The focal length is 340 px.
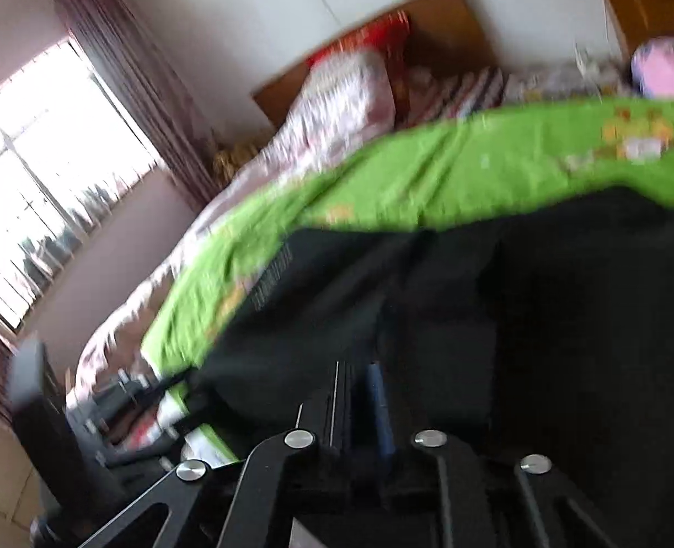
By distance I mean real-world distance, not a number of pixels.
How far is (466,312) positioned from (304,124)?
4.831 ft

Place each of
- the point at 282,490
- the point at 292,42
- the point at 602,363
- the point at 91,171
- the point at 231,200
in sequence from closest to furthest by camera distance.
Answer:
1. the point at 282,490
2. the point at 602,363
3. the point at 231,200
4. the point at 292,42
5. the point at 91,171

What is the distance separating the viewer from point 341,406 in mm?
93

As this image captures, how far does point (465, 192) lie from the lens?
33.4 centimetres

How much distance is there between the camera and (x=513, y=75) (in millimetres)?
1111

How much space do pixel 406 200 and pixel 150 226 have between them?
7.172 ft

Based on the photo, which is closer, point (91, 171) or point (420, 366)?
point (420, 366)

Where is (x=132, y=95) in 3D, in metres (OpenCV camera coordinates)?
(-1.403, -1.226, 1.771)

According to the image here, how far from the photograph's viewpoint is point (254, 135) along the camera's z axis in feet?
7.444

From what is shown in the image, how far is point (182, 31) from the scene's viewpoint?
1754 mm

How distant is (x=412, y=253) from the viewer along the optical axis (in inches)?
8.78

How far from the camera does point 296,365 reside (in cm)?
20.7

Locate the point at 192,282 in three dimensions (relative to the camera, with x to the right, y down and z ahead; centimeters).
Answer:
(-26.9, 1.3, 59.2)

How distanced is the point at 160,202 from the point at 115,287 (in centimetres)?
65.7

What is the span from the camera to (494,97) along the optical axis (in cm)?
103.5

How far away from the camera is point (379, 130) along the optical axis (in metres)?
1.093

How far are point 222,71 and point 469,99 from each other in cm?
172.7

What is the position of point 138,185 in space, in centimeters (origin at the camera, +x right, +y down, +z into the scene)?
(-138.6, -63.1, 202.5)

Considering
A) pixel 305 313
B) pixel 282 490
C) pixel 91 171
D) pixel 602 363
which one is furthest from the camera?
pixel 91 171

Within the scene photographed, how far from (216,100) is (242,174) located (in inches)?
45.27

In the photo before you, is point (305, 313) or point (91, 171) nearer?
point (305, 313)

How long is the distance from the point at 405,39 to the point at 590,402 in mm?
1620
